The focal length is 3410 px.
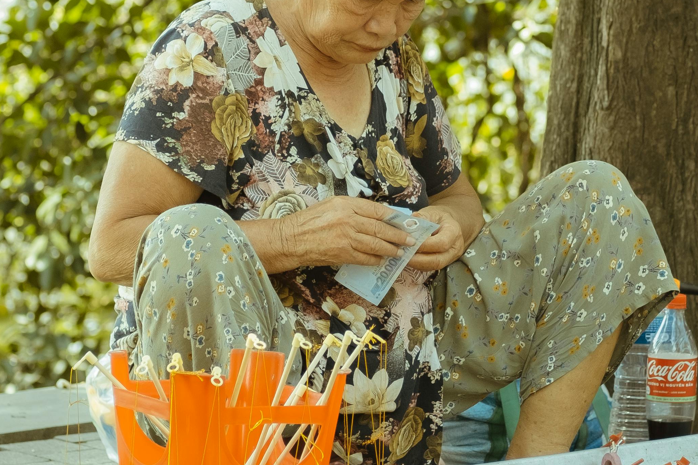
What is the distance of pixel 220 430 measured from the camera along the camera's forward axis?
456 centimetres

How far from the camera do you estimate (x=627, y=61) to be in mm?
7369

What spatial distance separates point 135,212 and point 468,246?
82 cm

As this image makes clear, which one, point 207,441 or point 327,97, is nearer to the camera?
point 207,441

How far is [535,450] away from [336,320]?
444mm

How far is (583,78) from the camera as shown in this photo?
24.9 ft

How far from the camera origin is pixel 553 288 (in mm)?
6038

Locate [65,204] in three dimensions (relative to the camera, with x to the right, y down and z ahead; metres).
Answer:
(-1.03, -0.10, 12.37)

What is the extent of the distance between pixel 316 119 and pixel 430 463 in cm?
69

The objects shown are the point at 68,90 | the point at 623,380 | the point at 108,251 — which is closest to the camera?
the point at 108,251

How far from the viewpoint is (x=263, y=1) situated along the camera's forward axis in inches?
237

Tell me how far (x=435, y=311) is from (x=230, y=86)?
2.18 ft

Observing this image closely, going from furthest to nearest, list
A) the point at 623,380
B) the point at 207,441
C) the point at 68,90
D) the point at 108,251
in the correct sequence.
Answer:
1. the point at 68,90
2. the point at 623,380
3. the point at 108,251
4. the point at 207,441

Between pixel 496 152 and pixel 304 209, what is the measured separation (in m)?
8.11

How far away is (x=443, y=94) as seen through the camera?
522 inches

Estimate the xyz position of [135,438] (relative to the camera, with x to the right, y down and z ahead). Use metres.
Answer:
(-0.31, 0.29, 4.88)

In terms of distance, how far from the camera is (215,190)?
18.7 ft

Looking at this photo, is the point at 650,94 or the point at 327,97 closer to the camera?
the point at 327,97

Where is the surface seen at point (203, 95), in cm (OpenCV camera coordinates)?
(-24, -23, 572)

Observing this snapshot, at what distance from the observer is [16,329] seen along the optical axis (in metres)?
13.5

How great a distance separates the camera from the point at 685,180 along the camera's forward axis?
7311mm

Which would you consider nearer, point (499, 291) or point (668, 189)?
point (499, 291)

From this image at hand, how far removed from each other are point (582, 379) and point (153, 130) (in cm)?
91
